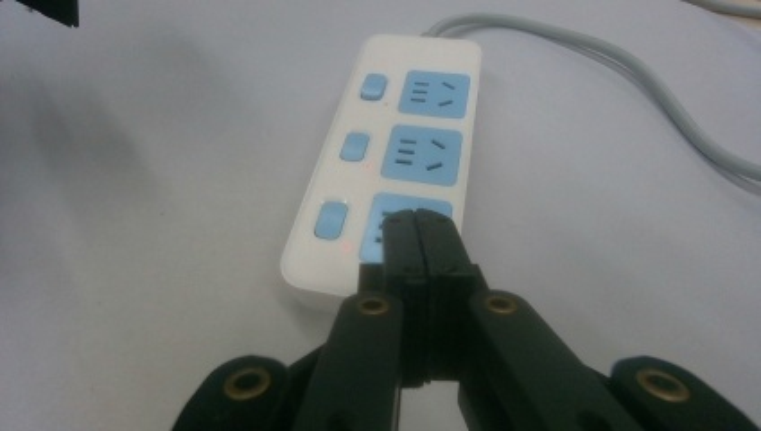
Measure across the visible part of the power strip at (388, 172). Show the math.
Actual size ≈ 7.1 cm
Opposite edges: (324, 148), (463, 201)
Size in pixels = √((463 − 324)² + (201 − 148)²) = 149 px
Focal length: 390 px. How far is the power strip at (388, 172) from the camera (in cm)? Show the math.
Depth = focal length × actual size ÷ size in pixels = 390 × 7.1 ÷ 149 = 18.6 cm
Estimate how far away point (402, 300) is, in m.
0.08
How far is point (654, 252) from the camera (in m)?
0.18
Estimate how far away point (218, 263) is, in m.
0.19
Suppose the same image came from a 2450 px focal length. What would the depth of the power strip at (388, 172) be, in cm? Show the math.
Depth = focal length × actual size ÷ size in pixels = 2450 × 7.1 ÷ 149 = 116.7 cm
